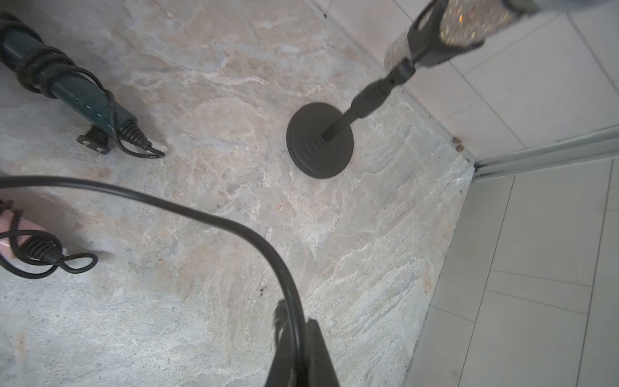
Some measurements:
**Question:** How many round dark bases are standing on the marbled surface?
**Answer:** There is one round dark base on the marbled surface.

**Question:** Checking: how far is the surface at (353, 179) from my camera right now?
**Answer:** The distance from the camera to the surface at (353, 179) is 39.2 cm.

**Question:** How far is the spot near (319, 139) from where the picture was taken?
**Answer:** The z-distance from the camera to the spot near (319, 139) is 35.8 cm.

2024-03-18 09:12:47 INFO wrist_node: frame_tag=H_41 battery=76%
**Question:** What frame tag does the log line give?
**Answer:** H_41

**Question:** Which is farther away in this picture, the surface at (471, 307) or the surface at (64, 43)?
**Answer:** Measured from the camera, the farther of the surface at (471, 307) and the surface at (64, 43) is the surface at (471, 307).

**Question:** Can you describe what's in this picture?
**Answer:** A marbled stone-look surface beside pale tiles holds a dark stand with a round base, a dark green item wrapped in a black cord, and part of a pink item with a black cord, while a thick black cable curves across the view.

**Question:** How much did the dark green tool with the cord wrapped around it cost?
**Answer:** The photo can't show what the dark green tool cost.

